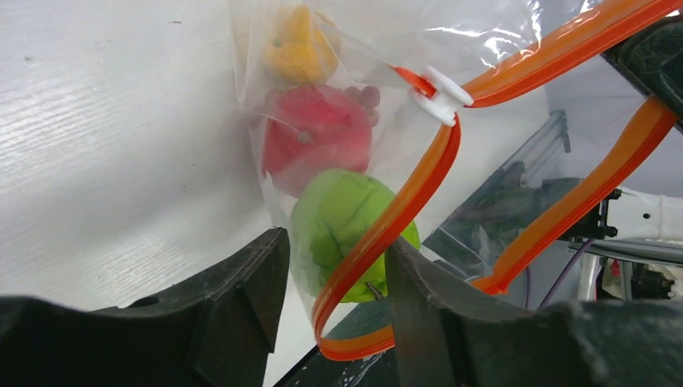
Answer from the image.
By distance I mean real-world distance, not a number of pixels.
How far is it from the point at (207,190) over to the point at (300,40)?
Approx. 14.4 centimetres.
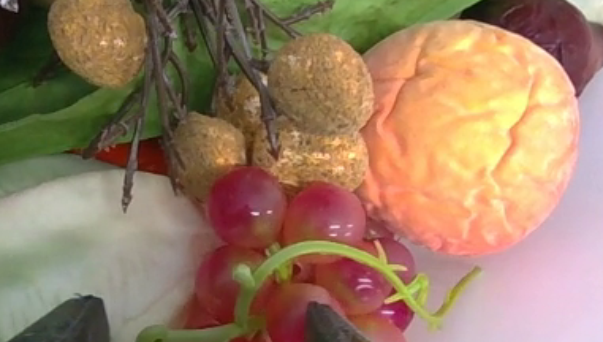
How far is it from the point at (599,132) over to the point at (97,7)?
Approx. 17.1 centimetres.
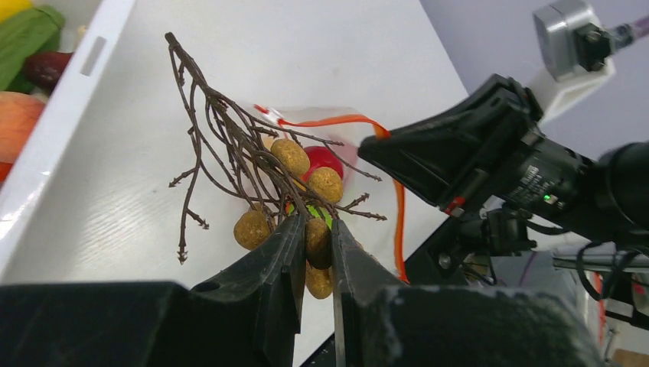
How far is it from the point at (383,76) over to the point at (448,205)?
Approx. 44.6 centimetres.
